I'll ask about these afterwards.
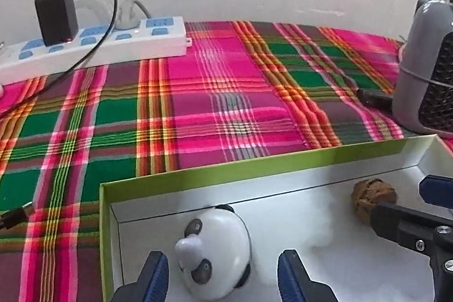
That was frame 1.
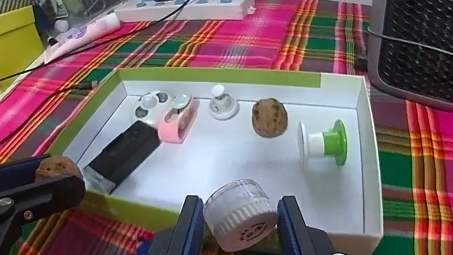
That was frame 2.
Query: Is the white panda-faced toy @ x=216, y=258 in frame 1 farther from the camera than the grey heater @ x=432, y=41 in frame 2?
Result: No.
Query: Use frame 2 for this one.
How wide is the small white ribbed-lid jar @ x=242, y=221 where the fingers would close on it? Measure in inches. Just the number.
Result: 1.0
